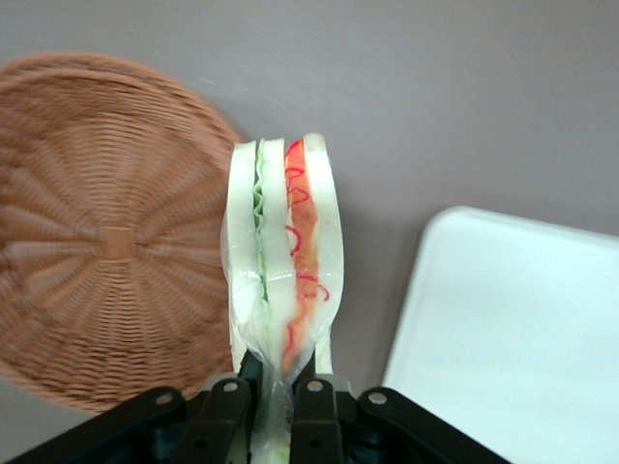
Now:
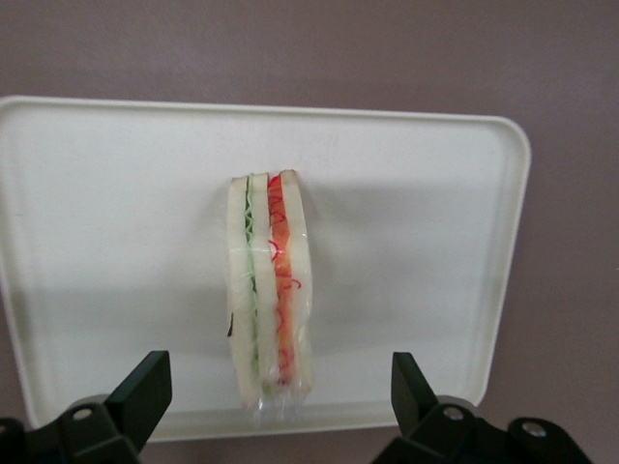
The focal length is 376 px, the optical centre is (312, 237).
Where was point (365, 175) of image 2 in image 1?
out of view
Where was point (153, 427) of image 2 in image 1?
on the gripper
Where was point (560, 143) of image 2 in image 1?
out of view
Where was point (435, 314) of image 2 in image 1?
out of view
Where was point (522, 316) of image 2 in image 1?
out of view
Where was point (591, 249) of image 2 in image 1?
out of view
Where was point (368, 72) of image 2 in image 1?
out of view
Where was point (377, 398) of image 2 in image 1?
out of view
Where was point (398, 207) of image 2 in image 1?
out of view
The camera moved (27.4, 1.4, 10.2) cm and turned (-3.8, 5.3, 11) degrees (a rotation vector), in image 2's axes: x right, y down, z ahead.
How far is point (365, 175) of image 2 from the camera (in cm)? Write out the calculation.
Same point in image 1: out of view, so can't triangulate
Estimated depth: about 28.0 cm
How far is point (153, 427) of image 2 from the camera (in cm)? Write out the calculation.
Same point in image 1: it moves with the camera, so can't triangulate
Estimated depth: about 13.3 cm
